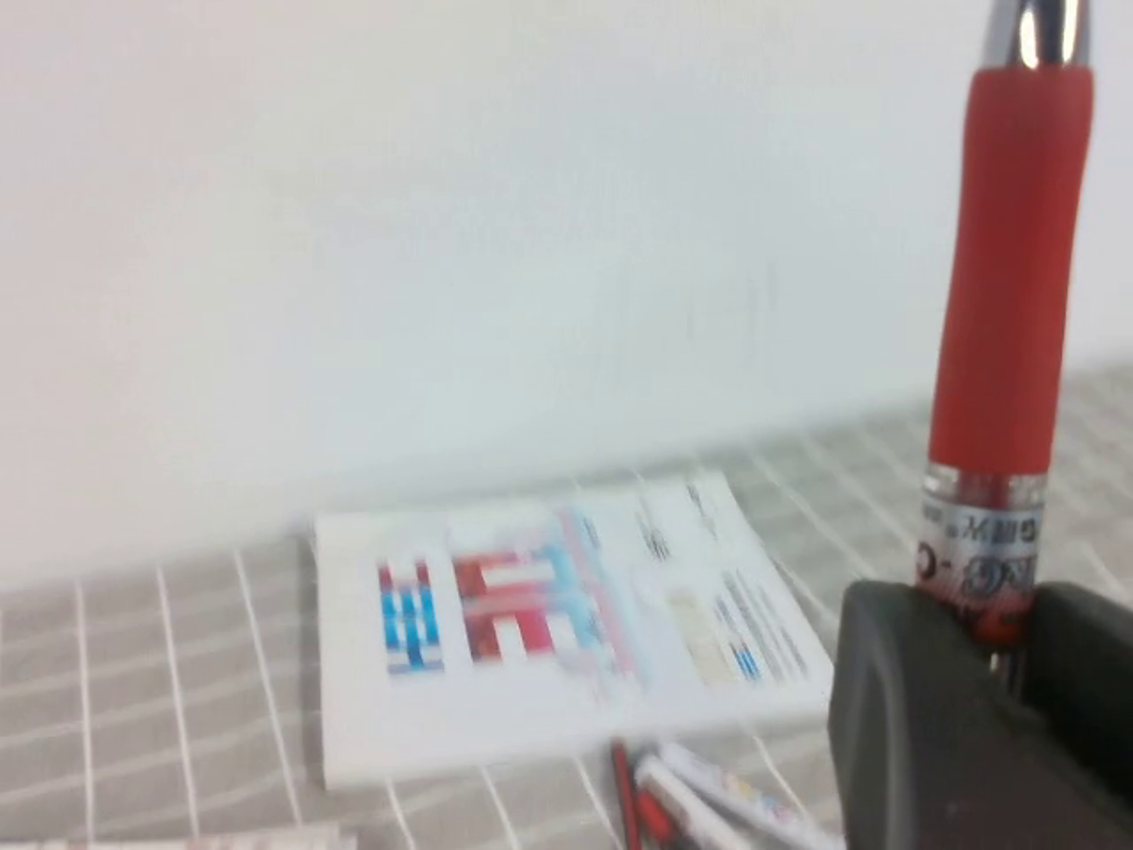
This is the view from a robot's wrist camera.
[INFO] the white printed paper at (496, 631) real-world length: 28.4 centimetres
